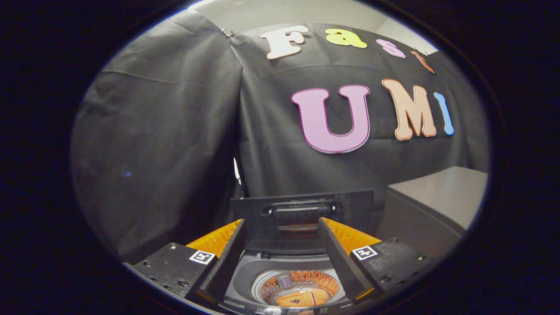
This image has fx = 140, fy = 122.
> Out of the small square black-and-white marker at (x=202, y=257) and the long bar handle at (x=301, y=209), which one is the farther away?
the long bar handle
> How long would a straight line from the small square black-and-white marker at (x=202, y=257) to the long bar handle at (x=301, y=209) be (inches)?
10.1 in
> Which object lies further away from the lens, the spot at pixel (x=313, y=108) or the spot at pixel (x=249, y=265)?
the spot at pixel (x=313, y=108)
> What depth does the camera see the spot at pixel (x=279, y=214) at (inches)?
12.1 in
> Estimate the distance that separates the spot at pixel (x=176, y=111) and the spot at pixel (x=279, y=214). Report lengths in inches.
15.8 in
